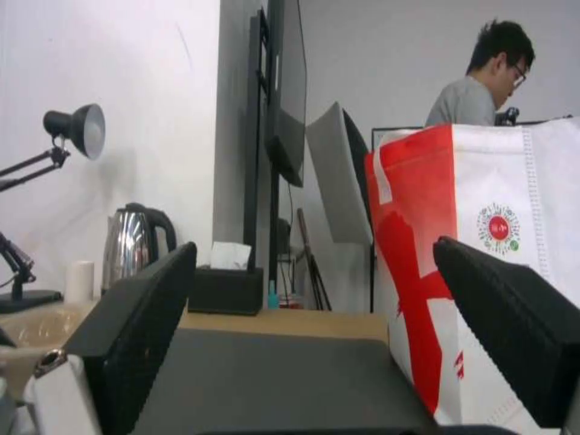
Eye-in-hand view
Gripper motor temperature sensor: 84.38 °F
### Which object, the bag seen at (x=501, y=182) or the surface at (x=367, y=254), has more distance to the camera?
the surface at (x=367, y=254)

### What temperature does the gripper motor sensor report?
84.38 °F

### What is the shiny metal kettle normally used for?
It is normally used for boiling water.

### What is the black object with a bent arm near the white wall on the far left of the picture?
A desk lamp

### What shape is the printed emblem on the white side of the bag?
The printed emblem is round.

